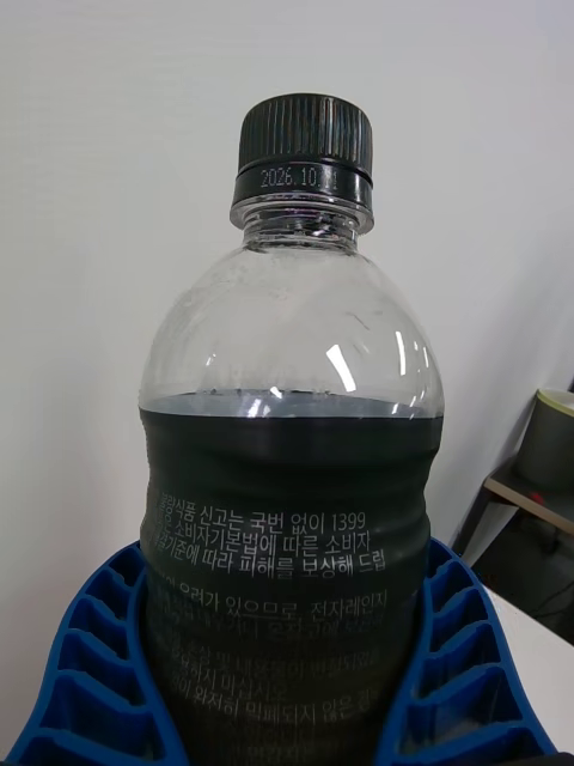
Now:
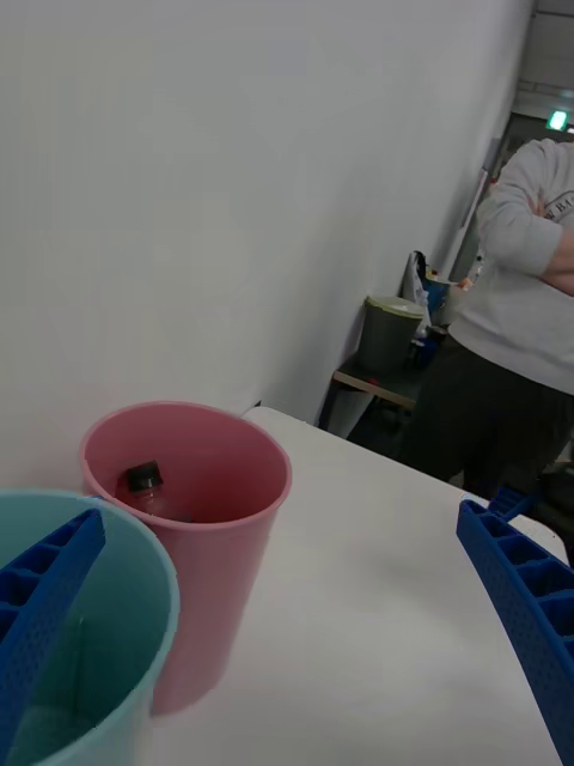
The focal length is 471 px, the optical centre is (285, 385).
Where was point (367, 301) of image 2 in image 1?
[537, 395]
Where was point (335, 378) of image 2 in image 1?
[486, 486]
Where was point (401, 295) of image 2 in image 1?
[572, 390]
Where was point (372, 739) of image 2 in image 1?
out of view
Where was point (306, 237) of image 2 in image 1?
[477, 321]
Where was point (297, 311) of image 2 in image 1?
[452, 411]
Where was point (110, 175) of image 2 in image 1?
[204, 227]
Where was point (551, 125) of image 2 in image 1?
out of view
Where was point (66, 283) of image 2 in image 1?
[116, 383]
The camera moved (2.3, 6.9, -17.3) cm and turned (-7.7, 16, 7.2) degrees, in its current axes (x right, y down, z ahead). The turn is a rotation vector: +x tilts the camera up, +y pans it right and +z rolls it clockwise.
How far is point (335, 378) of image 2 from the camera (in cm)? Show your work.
Same point in image 1: (486, 486)
Lens distortion: small
Corrected for the turn = (486, 486) rotated by (7.7, -16, -7.2) degrees = (348, 400)
Shift in y = 400 − 378 = 22 px
Pixels from centre = 400 − 385 = 15 px
Depth = (focal length × move down − pixels from centre × move ahead) / shift = (471 × 6.9 − 15 × (-17.3)) / 22 = (3249.9 − (-259.5)) / 22 = 3509.4 / 22 = 159.5 cm
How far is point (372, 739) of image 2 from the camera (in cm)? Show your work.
Same point in image 1: out of view, so can't triangulate
Depth ≈ 42.4 cm
